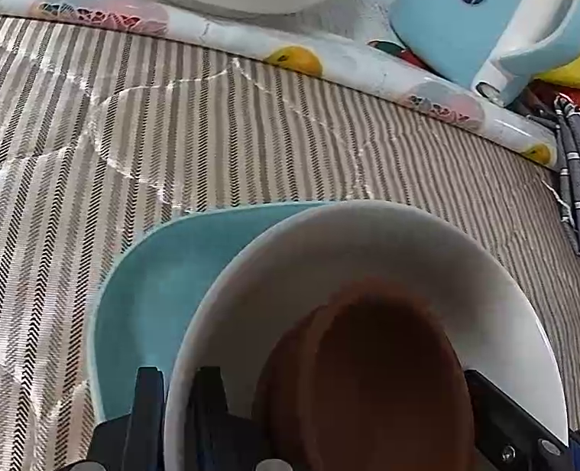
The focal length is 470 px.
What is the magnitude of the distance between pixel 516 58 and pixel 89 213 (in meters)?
0.329

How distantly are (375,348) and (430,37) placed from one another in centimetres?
33.0

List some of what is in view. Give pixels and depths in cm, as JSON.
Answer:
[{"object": "teal plate", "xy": [153, 289], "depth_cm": 15.7}, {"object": "fruit-print mat", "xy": [108, 14], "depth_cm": 23.8}, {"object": "white bowl", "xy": [413, 258], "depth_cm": 14.5}, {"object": "small brown dish", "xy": [383, 388], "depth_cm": 13.0}]

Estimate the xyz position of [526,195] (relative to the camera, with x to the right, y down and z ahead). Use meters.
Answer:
(0.205, -0.036, 0.365)

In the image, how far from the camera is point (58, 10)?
22.8 centimetres

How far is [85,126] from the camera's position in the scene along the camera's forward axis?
211 mm

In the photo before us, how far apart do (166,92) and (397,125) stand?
16.4 centimetres

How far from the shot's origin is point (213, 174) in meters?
0.227

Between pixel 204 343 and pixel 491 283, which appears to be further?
pixel 491 283

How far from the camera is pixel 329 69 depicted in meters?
0.296

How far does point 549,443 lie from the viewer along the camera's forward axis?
10.7 centimetres

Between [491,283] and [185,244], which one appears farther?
[185,244]

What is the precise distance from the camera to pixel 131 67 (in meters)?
0.243

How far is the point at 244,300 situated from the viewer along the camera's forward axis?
11.5cm

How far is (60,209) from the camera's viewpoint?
0.598ft

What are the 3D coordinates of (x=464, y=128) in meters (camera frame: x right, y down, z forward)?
(0.143, -0.085, 0.355)

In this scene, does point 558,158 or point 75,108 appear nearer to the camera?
point 75,108

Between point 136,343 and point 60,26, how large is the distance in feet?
0.670
